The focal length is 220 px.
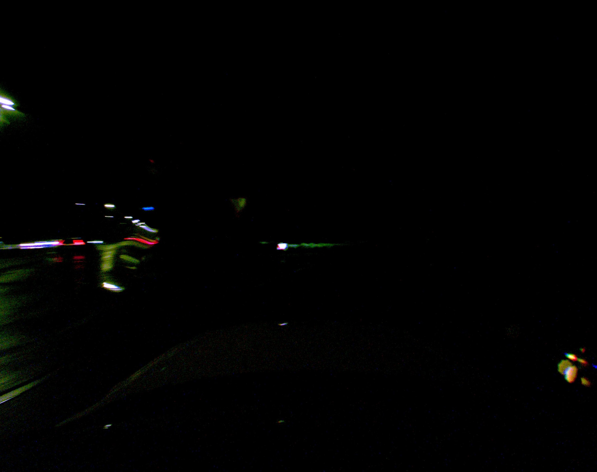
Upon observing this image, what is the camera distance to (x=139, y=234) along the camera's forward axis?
39172mm

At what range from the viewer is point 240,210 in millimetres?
9119

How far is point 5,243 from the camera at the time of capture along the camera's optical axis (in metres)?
21.5

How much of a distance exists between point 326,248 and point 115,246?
16.7 meters

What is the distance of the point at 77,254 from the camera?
2045 centimetres

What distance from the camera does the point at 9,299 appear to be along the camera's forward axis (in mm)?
5531

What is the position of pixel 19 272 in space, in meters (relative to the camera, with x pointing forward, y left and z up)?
(9.79, 12.42, -1.64)

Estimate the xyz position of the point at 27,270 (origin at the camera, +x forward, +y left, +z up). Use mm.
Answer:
(10171, 12526, -1631)

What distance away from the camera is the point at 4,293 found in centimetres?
626

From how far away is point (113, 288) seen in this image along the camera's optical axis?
6436 millimetres

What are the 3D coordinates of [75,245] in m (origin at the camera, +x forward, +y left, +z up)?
(20.49, 20.84, -1.00)

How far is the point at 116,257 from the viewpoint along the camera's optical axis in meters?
5.41

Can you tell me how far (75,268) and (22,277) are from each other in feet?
8.20

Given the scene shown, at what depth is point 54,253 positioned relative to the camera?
19.7 meters

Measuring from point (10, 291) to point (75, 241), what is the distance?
741 inches
